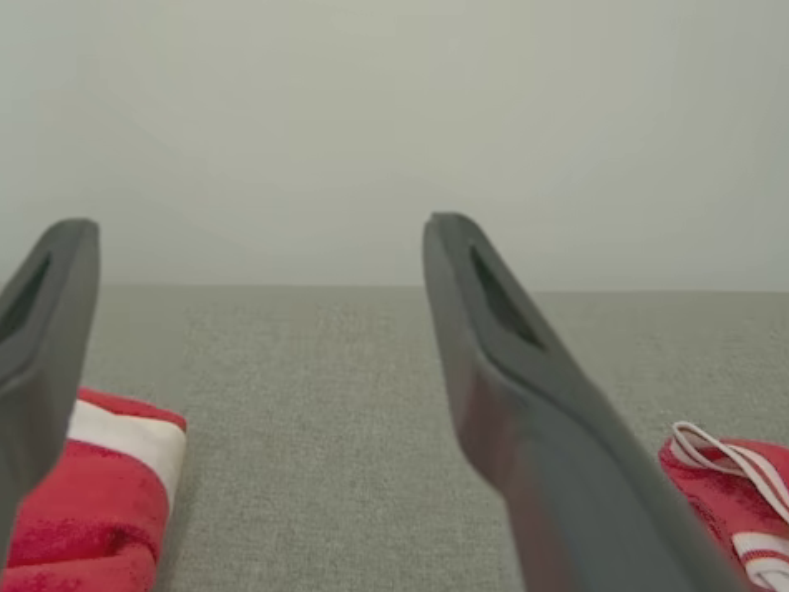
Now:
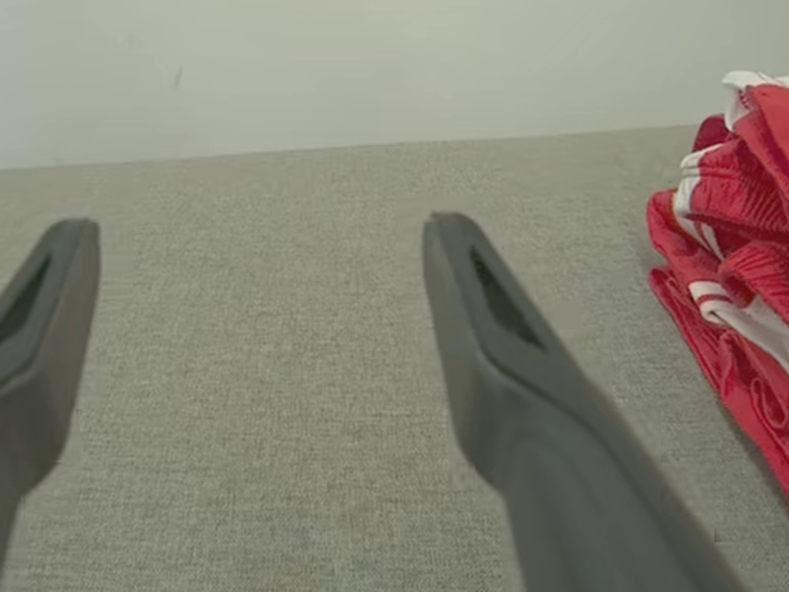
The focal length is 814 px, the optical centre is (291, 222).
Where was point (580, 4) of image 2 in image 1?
[616, 145]
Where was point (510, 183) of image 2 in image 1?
hidden
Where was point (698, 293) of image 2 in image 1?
[740, 553]
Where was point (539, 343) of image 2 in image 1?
on the gripper
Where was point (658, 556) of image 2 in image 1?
on the gripper
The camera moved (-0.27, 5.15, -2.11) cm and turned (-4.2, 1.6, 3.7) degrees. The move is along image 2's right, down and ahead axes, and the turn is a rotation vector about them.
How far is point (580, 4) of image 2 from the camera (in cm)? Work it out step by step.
Match in image 1: (616, 145)
Lens distortion: small
Corrected for the turn = (616, 145) rotated by (4.2, -1.6, -3.7) degrees = (586, 65)
Parallax in y = 65 - 4 = 61 px
Pixels from centre = 65 - 222 = -157 px
Depth = (focal length * move down - pixels from centre * move ahead) / parallax = (814 * 5.15 - (-157) * (-2.11)) / 61 = (4192.1 - 331.27) / 61 = 3860.83 / 61 = 63.3 cm
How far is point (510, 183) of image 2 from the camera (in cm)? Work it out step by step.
Match in image 1: hidden, so can't triangulate
Depth by eye ~ 42.4 cm
